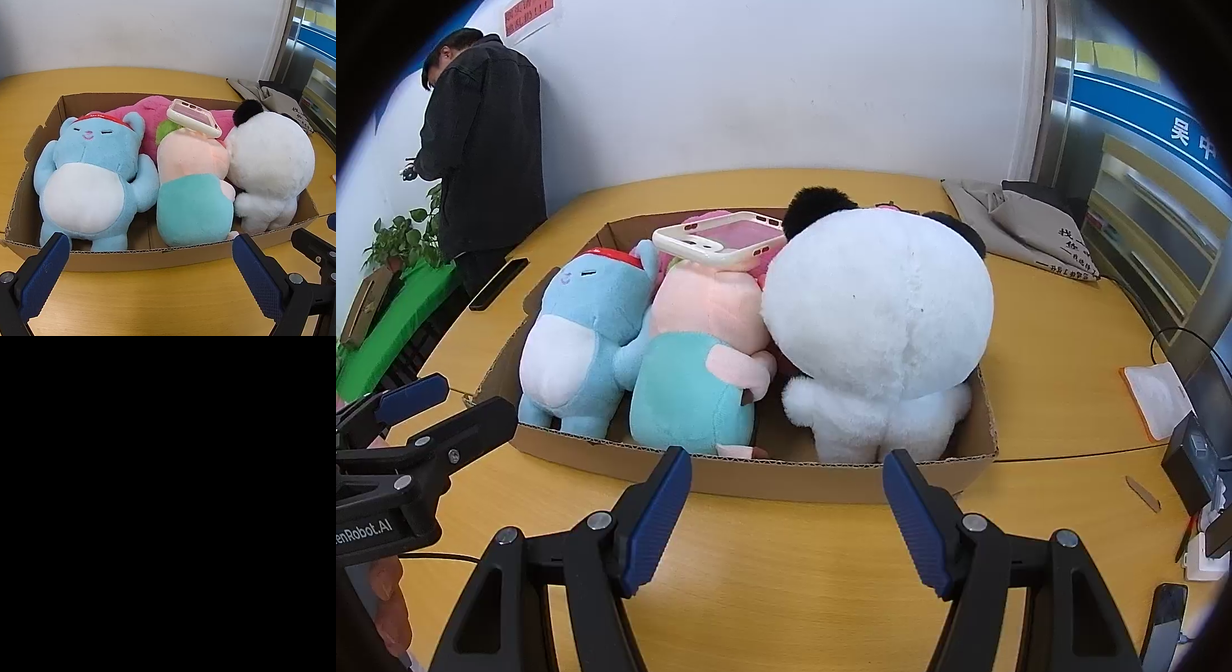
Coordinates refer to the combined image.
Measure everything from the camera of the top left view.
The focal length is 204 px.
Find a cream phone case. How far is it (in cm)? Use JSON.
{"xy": [195, 117], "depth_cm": 24.0}
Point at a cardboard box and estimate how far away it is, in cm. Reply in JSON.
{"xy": [47, 133], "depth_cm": 32.3}
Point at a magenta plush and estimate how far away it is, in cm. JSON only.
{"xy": [151, 112], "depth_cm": 31.6}
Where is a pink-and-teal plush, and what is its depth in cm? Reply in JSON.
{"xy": [193, 192], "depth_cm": 22.2}
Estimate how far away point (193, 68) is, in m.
0.840
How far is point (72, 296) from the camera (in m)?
0.212
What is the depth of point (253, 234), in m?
0.284
